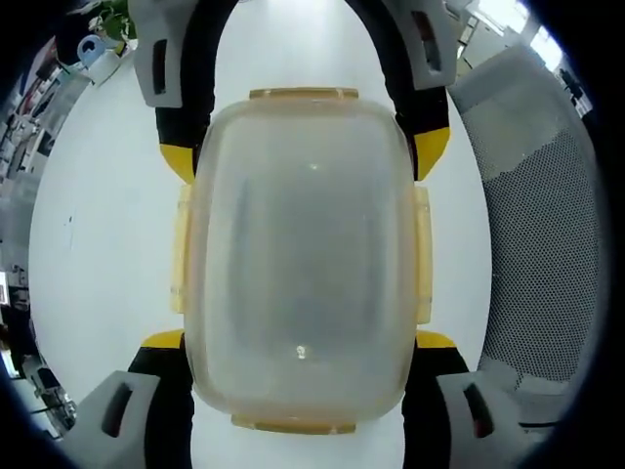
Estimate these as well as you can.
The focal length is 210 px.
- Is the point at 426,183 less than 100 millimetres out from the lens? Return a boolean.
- False
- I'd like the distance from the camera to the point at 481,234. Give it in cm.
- About 15.5 centimetres from the camera.
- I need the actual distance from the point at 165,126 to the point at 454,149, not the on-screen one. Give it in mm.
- About 256 millimetres apart.
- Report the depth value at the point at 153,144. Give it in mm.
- 182 millimetres, roughly.
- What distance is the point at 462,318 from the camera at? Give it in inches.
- About 5.6 inches.
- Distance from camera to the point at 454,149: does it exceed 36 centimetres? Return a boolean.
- False
